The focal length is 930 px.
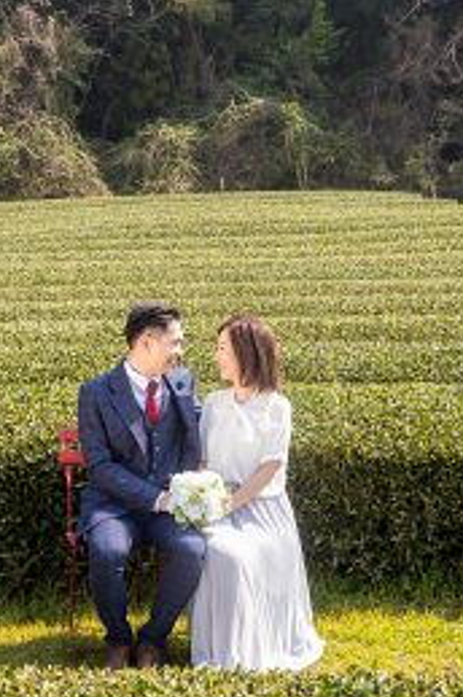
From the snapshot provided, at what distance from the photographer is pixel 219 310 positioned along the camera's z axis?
11.4 metres

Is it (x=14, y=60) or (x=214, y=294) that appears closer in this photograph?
(x=214, y=294)

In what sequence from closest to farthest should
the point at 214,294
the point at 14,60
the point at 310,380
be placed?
the point at 310,380, the point at 214,294, the point at 14,60

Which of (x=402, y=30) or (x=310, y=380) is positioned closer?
(x=310, y=380)

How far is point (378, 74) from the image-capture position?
119 ft

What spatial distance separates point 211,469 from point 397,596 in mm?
1746

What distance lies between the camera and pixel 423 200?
27.3 meters

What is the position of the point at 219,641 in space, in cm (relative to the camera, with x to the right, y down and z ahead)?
(-7, 147, 508)

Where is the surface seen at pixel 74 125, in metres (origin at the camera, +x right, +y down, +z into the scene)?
(-5.90, -8.36, 33.99)

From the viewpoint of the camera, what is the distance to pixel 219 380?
8082 millimetres

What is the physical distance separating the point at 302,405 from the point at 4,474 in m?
2.23

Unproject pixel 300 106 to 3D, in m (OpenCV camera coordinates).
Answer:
(2.59, -9.09, 34.30)

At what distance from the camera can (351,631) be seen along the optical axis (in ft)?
19.8

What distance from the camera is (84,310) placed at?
12145 mm

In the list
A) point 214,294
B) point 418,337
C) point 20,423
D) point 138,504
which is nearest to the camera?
point 138,504

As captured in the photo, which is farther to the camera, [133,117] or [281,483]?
[133,117]

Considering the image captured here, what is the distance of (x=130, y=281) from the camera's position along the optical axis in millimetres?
14583

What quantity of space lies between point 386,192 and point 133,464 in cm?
2663

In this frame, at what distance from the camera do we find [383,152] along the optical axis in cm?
3401

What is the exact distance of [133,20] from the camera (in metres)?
35.3

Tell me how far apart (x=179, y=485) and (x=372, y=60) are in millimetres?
34848

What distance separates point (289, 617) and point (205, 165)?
29.4 metres

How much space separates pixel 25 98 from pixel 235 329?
2973 cm
